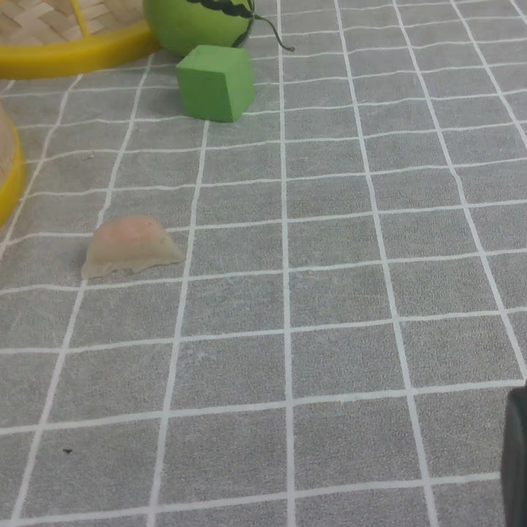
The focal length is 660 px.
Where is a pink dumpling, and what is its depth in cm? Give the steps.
Pixel: (130, 247)
Opposite edges: (86, 251), (171, 238)
Apparent size = √((171 - 86)² + (251 - 238)²) = 86 px
Physical size ≈ 4.2 cm
Distance = focal length · physical size / apparent size = 660 · 4.2 / 86 = 32.2 cm
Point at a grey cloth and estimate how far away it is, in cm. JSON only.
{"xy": [416, 220], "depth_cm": 34.0}
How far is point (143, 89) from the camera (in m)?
0.452
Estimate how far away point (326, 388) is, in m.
0.264
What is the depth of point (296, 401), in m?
0.260
